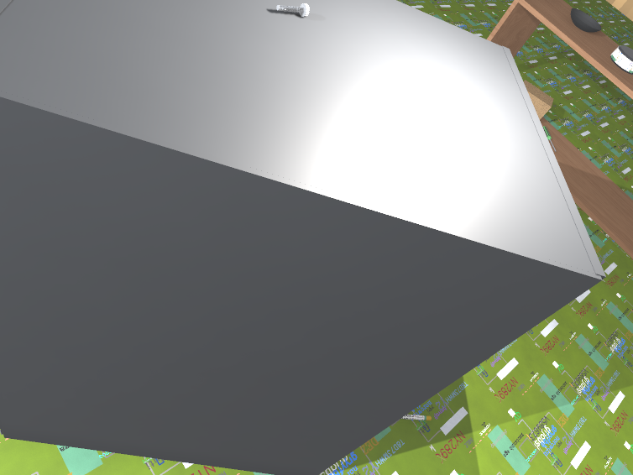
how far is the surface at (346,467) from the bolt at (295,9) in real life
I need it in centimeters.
My estimate is 61.3 centimeters.
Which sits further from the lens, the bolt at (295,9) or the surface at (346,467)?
The surface at (346,467).
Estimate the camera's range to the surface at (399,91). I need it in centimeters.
Roughly 37.6 centimeters.
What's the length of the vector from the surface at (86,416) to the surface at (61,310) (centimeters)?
They're about 21.8 centimeters apart.
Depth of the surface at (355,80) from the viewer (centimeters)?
36.1 centimeters or so.
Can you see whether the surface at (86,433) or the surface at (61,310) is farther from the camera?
The surface at (86,433) is further.
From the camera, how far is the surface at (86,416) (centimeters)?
The depth is 53.7 centimeters.
